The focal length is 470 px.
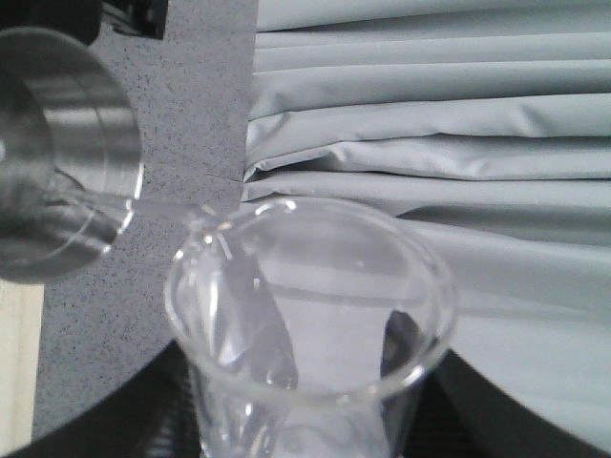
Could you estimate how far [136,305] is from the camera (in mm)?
454

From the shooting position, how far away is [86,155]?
0.109 metres

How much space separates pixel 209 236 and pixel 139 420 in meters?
0.055

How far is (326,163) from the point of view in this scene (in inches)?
23.49

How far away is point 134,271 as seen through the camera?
44.5cm

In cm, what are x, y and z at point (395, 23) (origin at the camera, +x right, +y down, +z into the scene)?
(11.1, -25.1, 60.4)

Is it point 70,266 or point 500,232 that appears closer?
point 70,266

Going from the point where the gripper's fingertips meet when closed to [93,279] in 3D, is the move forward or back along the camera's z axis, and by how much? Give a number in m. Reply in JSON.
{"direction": "forward", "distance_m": 0.277}

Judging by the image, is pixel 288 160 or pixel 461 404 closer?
pixel 461 404

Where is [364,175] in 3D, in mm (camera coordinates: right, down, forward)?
(69, -55, 583)

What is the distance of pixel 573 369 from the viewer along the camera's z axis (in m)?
0.563

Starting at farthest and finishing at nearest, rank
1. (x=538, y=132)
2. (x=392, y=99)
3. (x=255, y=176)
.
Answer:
(x=255, y=176) > (x=392, y=99) > (x=538, y=132)

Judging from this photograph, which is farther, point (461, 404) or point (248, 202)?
point (248, 202)

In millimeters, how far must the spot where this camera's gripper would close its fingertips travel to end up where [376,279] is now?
26

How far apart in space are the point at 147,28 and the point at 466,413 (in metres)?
0.161

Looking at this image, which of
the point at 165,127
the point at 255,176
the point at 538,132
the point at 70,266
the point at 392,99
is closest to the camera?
the point at 70,266

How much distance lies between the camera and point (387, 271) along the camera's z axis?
0.434 feet

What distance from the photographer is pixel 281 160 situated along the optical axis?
2.027ft

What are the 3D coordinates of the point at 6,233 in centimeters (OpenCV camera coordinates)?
(-6.4, 0.3, 9.9)

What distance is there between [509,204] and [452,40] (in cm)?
20.1

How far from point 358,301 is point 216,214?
47.9cm

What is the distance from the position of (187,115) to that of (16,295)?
0.877ft

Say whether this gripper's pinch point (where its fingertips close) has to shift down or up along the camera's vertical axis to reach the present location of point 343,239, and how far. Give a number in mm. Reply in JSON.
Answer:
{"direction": "up", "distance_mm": 26}

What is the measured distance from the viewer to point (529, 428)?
0.069 meters

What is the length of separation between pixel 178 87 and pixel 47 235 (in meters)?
0.417

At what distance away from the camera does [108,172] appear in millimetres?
110

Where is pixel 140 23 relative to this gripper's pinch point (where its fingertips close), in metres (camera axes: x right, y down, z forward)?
(-0.061, -0.102, 0.051)
